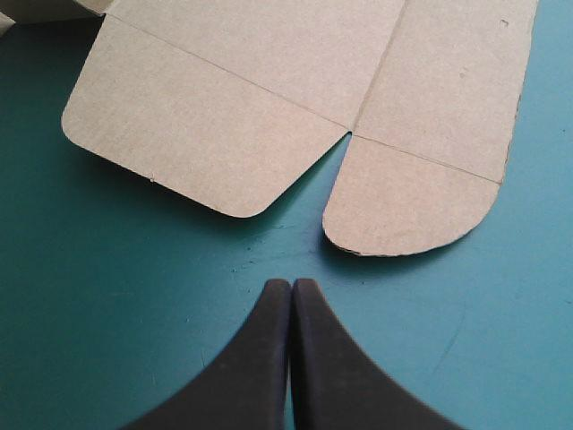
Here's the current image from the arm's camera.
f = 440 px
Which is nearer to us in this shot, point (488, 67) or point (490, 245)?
Point (490, 245).
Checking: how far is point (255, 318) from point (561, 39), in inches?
Around 14.5 inches.
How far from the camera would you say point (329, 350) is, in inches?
Around 3.3 inches.
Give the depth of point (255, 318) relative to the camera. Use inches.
Around 3.7 inches.
